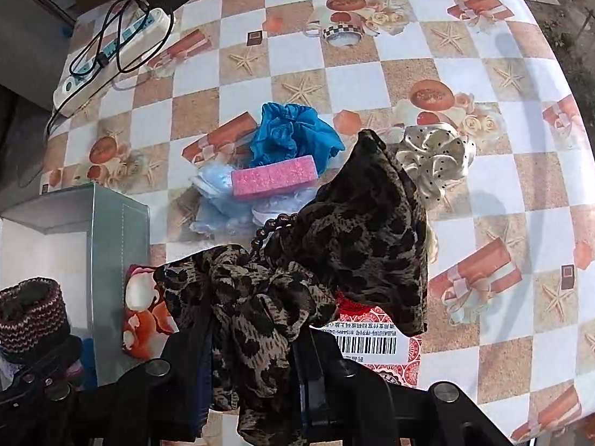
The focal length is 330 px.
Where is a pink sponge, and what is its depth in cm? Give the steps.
Pixel: (289, 175)
Endpoints: (232, 187), (316, 170)
Apparent size = √((316 - 232)² + (187 - 170)²) = 86 px
True size ≈ 6.9 cm
Depth = focal length · true size / apparent size = 330 · 6.9 / 86 = 26.5 cm
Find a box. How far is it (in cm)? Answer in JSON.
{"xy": [79, 236], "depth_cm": 41.5}
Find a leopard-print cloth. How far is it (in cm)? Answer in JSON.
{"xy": [357, 241], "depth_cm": 9.7}
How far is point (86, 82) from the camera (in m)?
0.42
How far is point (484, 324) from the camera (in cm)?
25.5
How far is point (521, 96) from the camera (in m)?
0.27
